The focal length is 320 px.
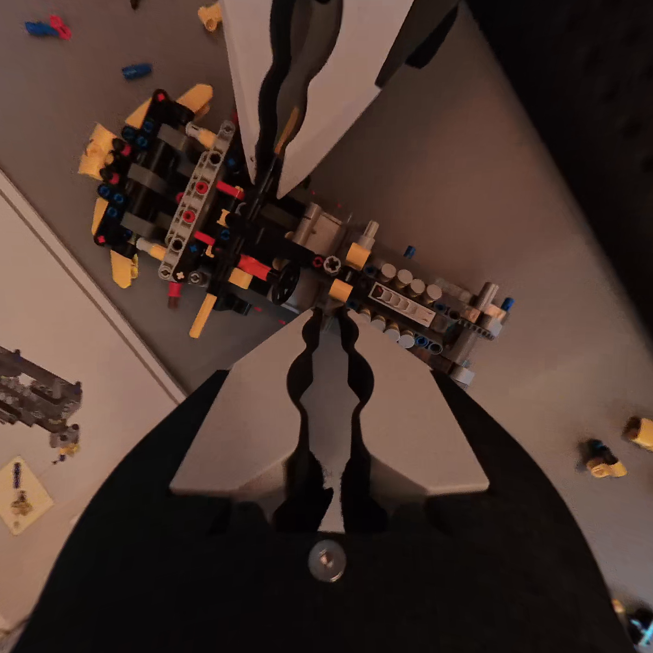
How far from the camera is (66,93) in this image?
0.670ft

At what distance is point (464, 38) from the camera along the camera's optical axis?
19.8cm

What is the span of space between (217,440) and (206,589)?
0.103ft

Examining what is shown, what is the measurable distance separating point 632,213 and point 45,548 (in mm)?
393

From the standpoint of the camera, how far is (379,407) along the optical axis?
3.22 inches

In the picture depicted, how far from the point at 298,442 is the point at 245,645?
0.036 m

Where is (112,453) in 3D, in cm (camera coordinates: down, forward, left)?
(7.8, 19.2, 12.9)

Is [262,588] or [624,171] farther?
[624,171]

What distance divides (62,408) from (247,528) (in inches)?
7.95

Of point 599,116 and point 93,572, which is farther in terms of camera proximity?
point 599,116

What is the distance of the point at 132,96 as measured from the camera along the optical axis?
0.666 feet

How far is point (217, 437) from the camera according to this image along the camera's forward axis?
0.074 meters

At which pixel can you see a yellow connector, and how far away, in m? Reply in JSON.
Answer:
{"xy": [341, 289], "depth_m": 0.129}

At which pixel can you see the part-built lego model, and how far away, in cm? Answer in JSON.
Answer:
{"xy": [186, 191], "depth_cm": 16.9}

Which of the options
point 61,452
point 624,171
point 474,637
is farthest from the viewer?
point 61,452

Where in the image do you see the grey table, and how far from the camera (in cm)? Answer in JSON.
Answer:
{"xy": [468, 174], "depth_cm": 19.5}

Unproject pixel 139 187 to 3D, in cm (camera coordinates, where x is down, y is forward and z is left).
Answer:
(-7.0, 16.9, 9.5)

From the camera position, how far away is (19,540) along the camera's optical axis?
0.192 m

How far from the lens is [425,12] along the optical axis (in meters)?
0.105

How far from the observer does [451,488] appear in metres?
0.062
